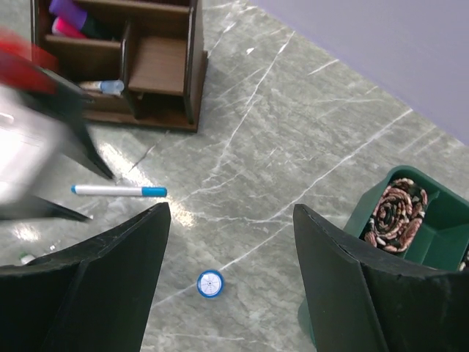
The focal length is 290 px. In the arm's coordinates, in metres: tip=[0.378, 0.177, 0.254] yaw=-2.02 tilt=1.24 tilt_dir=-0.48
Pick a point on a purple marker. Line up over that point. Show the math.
Purple marker: at (82, 18)
Where the gripper would land: (223, 255)
Offset right in the image ≈ -0.173 m
Offset up in the image ≈ 0.254 m
Image right, in the arm's axes = (cos(yaw), sin(yaw)) = (cos(-2.02), sin(-2.02)) = (-0.434, -0.901)
Image up, in the arm's axes = (-sin(yaw), cos(yaw)) = (0.901, -0.434)
Move = offset right × image right + offset up × image up = -0.173 × (-0.434, -0.901) + 0.254 × (0.901, -0.434) = (0.304, 0.046) m
Goal = tip + move = (0.378, 0.177) + (0.304, 0.046) = (0.682, 0.223) m
Distance to move = √(0.304² + 0.046²) = 0.307 m
Lined up already (within 0.02 m)? 0.307 ≥ 0.02, so no
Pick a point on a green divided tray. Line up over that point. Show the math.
Green divided tray: at (438, 246)
Where the gripper would land: (223, 255)
Offset right in the image ≈ 0.288 m
Offset up in the image ≈ 0.012 m
Image right, in the arm's axes = (cos(yaw), sin(yaw)) = (cos(-2.02), sin(-2.02)) = (-0.434, -0.901)
Image up, in the arm's axes = (-sin(yaw), cos(yaw)) = (0.901, -0.434)
Move = offset right × image right + offset up × image up = 0.288 × (-0.434, -0.901) + 0.012 × (0.901, -0.434) = (-0.114, -0.265) m
Goal = tip + move = (0.378, 0.177) + (-0.114, -0.265) = (0.264, -0.088) m
Distance to move = √((-0.114)² + (-0.265)²) = 0.288 m
Lined up already (within 0.02 m)? 0.288 ≥ 0.02, so no
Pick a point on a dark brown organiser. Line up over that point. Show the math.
Dark brown organiser: at (158, 59)
Where the gripper would land: (223, 255)
Offset right in the image ≈ -0.088 m
Offset up in the image ≈ 0.229 m
Image right, in the arm's axes = (cos(yaw), sin(yaw)) = (cos(-2.02), sin(-2.02)) = (-0.434, -0.901)
Image up, in the arm's axes = (-sin(yaw), cos(yaw)) = (0.901, -0.434)
Move = offset right × image right + offset up × image up = -0.088 × (-0.434, -0.901) + 0.229 × (0.901, -0.434) = (0.245, -0.020) m
Goal = tip + move = (0.378, 0.177) + (0.245, -0.020) = (0.623, 0.157) m
Distance to move = √(0.245² + (-0.020)²) = 0.246 m
Lined up already (within 0.02 m)? 0.246 ≥ 0.02, so no
